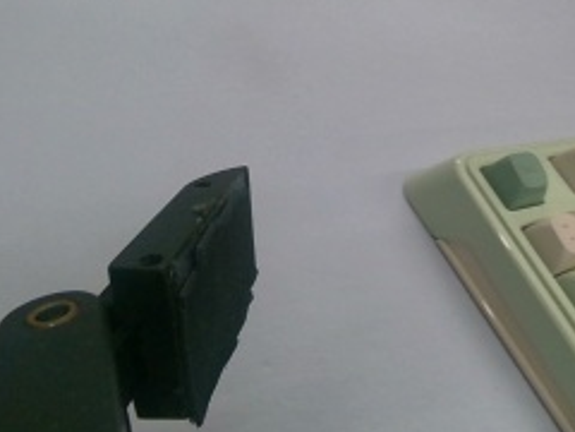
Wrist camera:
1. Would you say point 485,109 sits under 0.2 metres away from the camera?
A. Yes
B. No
B
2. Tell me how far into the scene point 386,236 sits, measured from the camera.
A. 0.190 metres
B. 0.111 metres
A
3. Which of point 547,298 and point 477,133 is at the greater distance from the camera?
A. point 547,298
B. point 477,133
B
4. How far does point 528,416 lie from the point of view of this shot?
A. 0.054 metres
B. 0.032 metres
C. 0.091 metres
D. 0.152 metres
D
